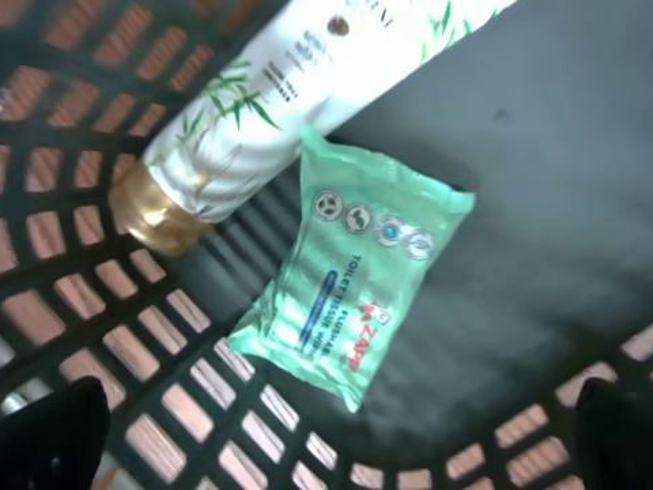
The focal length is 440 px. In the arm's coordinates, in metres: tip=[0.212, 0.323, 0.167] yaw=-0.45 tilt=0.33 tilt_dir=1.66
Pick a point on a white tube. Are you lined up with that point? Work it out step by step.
White tube: at (278, 94)
Where the gripper would land: (374, 277)
Gap right in the picture: about -0.041 m
Gap up in the picture: about 0.080 m
Picture right, in the arm's axes = (cos(yaw), sin(yaw)) = (cos(-0.45), sin(-0.45)) = (0.900, -0.435)
Picture up, in the arm's axes = (-sin(yaw), cos(yaw)) = (0.435, 0.900)
Move = gap right * picture right + gap up * picture up = -0.041 * (0.900, -0.435) + 0.080 * (0.435, 0.900) = (-0.002, 0.090) m
Goal = tip + move = (0.212, 0.323) + (-0.002, 0.090) = (0.210, 0.413) m
Distance to move = sqrt((-0.002)^2 + 0.090^2) = 0.090 m
Lined up (within 0.02 m)? 0.090 >= 0.02, so no
